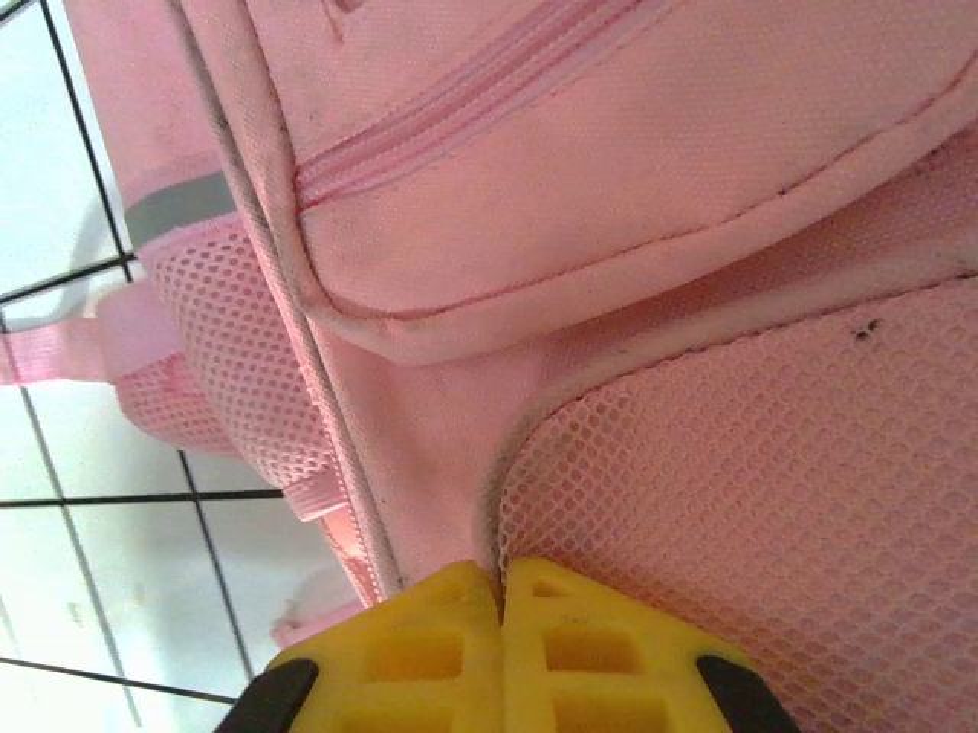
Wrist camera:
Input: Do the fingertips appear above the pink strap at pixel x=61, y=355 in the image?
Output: no
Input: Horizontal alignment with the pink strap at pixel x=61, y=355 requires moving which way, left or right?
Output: left
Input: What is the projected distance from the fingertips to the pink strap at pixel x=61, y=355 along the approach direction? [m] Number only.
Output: 0.170
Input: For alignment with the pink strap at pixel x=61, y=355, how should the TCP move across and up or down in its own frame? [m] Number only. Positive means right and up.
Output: [-0.190, -0.038]
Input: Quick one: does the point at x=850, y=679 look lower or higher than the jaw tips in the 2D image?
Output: lower
